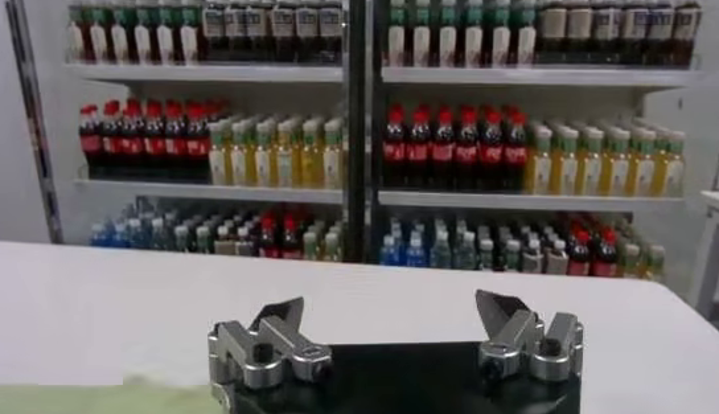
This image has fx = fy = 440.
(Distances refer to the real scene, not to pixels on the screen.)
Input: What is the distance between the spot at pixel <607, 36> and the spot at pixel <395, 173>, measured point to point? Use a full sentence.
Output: The spot at pixel <607, 36> and the spot at pixel <395, 173> sit about 2.3 feet from each other.
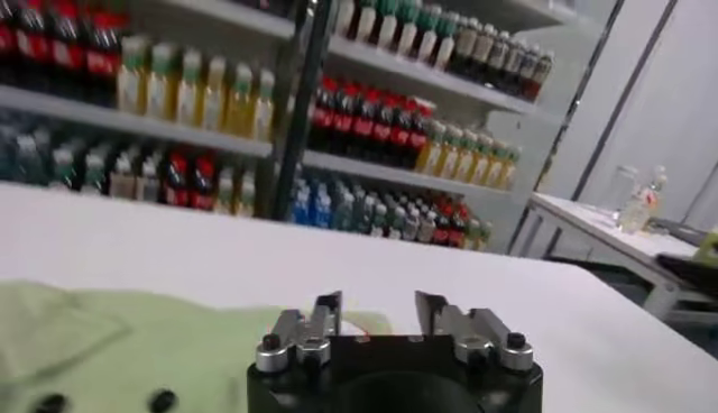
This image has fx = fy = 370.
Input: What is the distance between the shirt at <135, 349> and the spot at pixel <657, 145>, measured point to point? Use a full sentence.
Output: The shirt at <135, 349> and the spot at pixel <657, 145> sit about 11.4 feet from each other.
